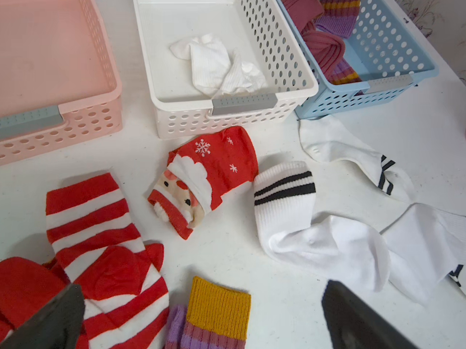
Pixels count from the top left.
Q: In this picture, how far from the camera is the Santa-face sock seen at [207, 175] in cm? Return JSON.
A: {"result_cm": 29.9}
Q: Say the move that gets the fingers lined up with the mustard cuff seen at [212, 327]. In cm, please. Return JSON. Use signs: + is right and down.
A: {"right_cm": 0.7, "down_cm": 15.8}
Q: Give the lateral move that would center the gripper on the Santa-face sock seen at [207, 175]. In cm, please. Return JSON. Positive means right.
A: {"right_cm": 0.3}
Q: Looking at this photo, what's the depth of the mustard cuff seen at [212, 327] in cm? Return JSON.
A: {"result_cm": 23.8}
